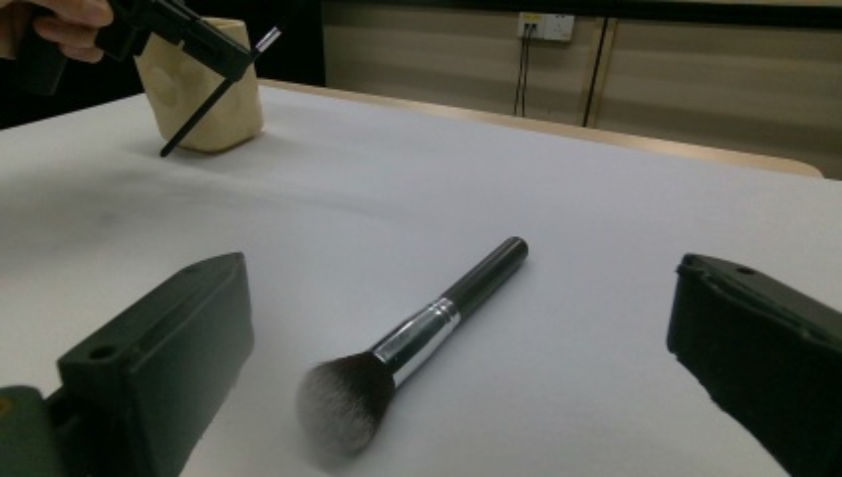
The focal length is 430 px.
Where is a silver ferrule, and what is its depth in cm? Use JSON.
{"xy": [410, 342], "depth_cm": 19.6}
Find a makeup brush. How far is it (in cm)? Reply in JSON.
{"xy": [348, 386], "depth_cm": 16.6}
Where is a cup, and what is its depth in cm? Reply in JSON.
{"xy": [179, 82], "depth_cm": 37.3}
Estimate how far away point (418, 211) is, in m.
0.323
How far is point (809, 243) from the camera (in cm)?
28.7
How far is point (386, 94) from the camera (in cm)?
169.7
